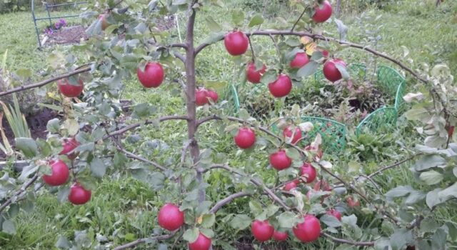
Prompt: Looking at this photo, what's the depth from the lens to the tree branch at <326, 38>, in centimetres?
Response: About 195.0 cm from the camera.

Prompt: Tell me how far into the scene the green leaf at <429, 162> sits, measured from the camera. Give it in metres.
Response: The depth is 1.811 m.

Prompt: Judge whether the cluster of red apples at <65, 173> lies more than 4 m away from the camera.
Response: no

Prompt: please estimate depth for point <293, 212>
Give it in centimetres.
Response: 202.9 cm.

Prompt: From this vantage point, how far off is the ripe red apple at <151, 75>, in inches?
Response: 75.3 in from the camera.

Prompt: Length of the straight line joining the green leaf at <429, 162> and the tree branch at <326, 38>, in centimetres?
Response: I'd say 44.7 cm.

